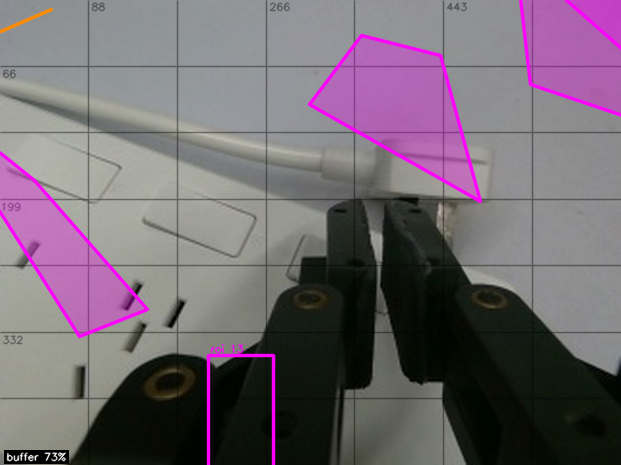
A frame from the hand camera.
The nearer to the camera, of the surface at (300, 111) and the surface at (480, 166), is the surface at (480, 166).
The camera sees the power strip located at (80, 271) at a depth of 4.6 inches.
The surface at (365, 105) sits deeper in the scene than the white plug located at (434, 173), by 2.0 inches.
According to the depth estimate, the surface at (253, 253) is 4.7 inches from the camera.
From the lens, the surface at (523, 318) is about 2.5 inches away.
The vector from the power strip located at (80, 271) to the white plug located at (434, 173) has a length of 4.0 inches.
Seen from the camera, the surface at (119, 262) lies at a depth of 4.7 inches.
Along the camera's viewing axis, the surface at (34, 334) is 4.4 inches out.
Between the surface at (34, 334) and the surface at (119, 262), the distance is 1.0 inches.
